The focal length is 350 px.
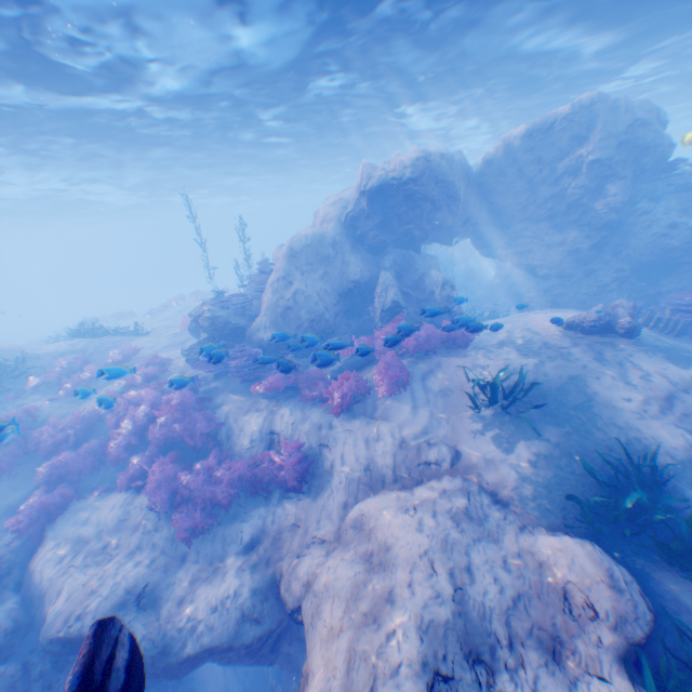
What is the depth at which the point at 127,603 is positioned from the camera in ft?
24.1

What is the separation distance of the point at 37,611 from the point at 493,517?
10.7m

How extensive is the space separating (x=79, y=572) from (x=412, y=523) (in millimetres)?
8016

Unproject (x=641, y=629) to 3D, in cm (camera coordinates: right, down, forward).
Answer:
(390, 374, 456)

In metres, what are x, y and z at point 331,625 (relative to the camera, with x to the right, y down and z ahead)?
(-0.22, 4.30, 5.33)

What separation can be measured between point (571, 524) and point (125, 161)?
101ft

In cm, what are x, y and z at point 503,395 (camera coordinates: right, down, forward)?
(393, 123, 865)

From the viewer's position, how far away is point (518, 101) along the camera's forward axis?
2267cm

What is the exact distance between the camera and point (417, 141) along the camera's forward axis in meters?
29.9

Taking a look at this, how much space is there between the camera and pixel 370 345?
39.6ft

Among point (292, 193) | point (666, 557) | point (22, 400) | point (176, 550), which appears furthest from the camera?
point (292, 193)

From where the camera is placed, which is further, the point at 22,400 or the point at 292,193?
the point at 292,193

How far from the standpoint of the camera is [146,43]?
444 inches

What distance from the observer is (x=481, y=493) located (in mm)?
6988

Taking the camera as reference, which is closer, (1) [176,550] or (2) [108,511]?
(1) [176,550]

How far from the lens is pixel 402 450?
8609mm

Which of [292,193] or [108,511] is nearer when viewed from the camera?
[108,511]

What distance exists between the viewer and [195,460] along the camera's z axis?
1070 centimetres

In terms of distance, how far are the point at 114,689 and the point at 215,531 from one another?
686 centimetres

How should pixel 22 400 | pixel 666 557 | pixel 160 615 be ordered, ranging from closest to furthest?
pixel 666 557
pixel 160 615
pixel 22 400

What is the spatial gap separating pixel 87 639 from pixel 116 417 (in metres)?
11.4

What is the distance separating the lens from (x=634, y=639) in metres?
4.52

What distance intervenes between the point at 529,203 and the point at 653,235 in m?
4.86
